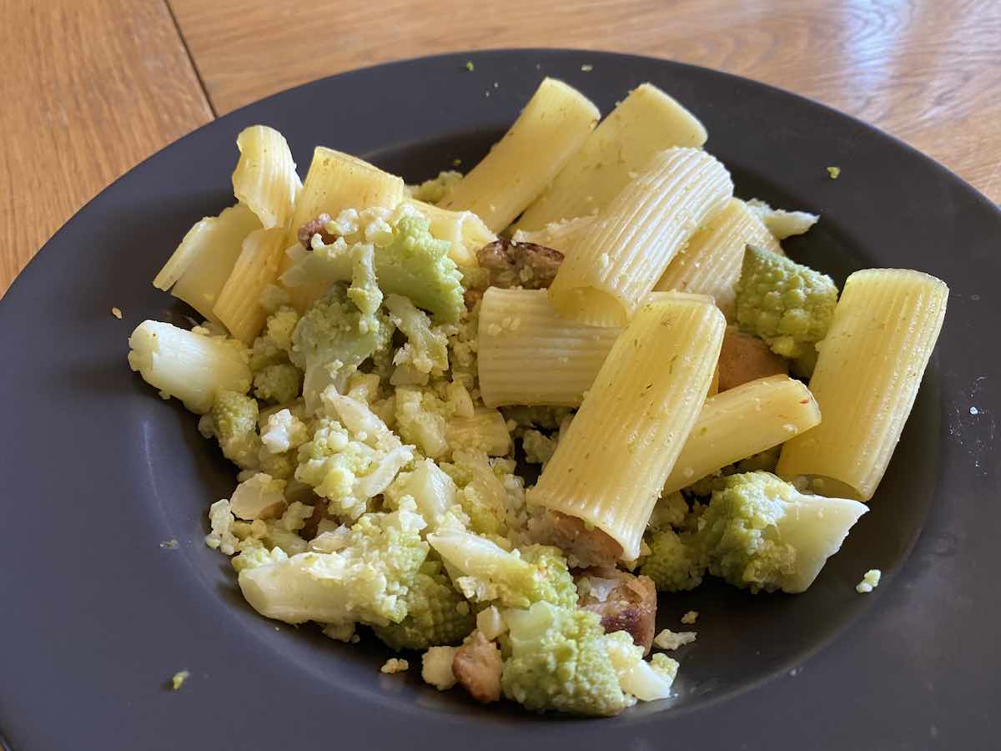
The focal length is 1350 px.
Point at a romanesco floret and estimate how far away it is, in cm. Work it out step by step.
Position in the image: (340, 574)
Endpoints: (246, 597), (426, 551)
Span in the image = √((426 - 246)² + (597 - 551)²) = 186 px
True span ≈ 3.2 cm
Distance = focal length · true span / span in the image = 1350 · 3.2 / 186 = 23.2 cm
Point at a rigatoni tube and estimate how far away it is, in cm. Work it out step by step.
Position in the image: (636, 417)
Endpoints: (584, 520), (697, 295)
Span in the image = √((697 - 584)² + (520 - 295)²) = 252 px
True span ≈ 4.5 cm
Distance = focal length · true span / span in the image = 1350 · 4.5 / 252 = 24.1 cm
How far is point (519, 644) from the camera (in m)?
0.23
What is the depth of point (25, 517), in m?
0.24
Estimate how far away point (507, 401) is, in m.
0.27
